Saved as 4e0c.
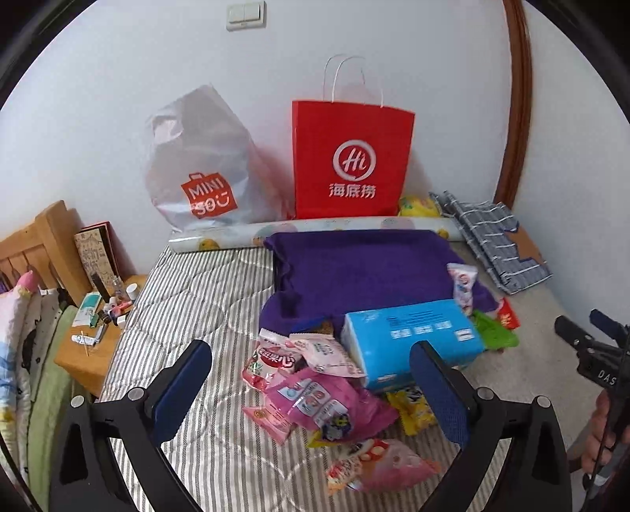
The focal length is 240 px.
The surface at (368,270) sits 15.9 in from the camera.
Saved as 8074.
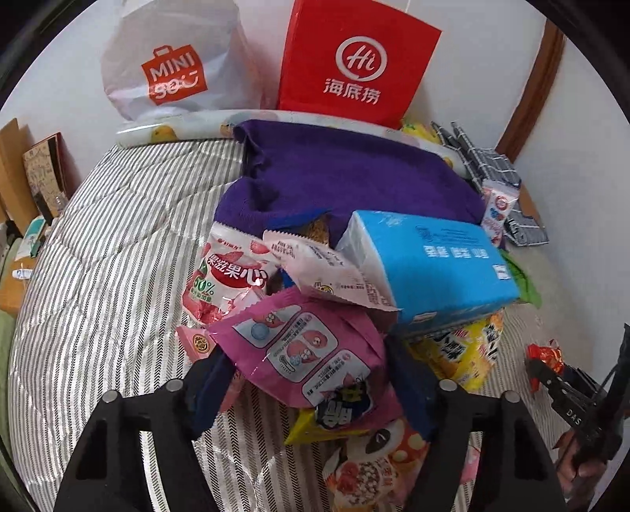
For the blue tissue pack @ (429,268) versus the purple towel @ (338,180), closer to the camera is the blue tissue pack.
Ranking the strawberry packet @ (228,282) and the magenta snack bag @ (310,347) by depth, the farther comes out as the strawberry packet.
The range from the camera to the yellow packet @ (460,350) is 5.1 in.
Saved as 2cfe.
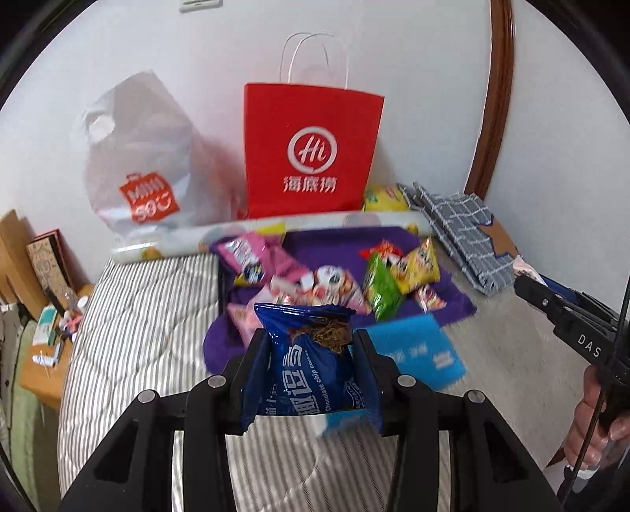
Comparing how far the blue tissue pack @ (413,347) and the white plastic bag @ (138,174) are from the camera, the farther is the white plastic bag.
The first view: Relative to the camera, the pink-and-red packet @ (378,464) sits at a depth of 5.5 in.
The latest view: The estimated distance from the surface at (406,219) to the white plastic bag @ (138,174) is 19.4 in.
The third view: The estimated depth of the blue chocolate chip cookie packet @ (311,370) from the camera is 4.1 in.
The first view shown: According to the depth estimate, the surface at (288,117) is 18.0 in from the camera.
